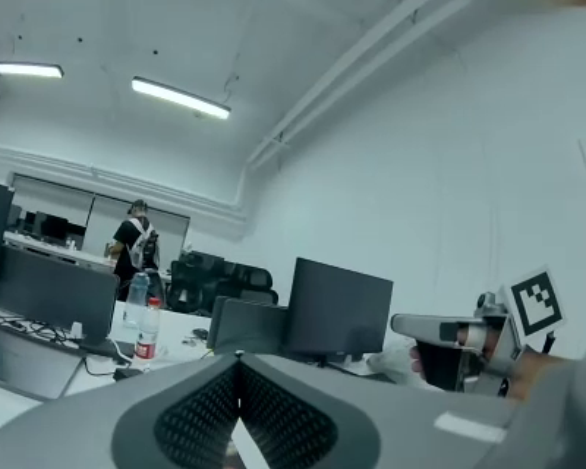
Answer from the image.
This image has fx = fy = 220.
[request] Give me the depth of the surface at (383, 227).
a) 10.9 ft
b) 5.3 ft
[reply] b
[request] Depth estimate for the surface at (123, 75), please.
a) 3.7 ft
b) 7.1 ft
[reply] b
[request] farther from camera: the surface at (94, 371) or the surface at (349, 170)?
a) the surface at (349, 170)
b) the surface at (94, 371)
[reply] a
[request] Check whether the surface at (134, 351) lies at a greater depth than the surface at (56, 241).
a) No
b) Yes
[reply] a
[request] Is the gap between the camera and the surface at (198, 260) smaller than 4.5 ft?
a) Yes
b) No
[reply] b
[request] How much distance lies between the surface at (134, 351) and the surface at (94, 371), point to point?
a) 0.2 ft
b) 0.6 ft
c) 0.4 ft
[reply] b
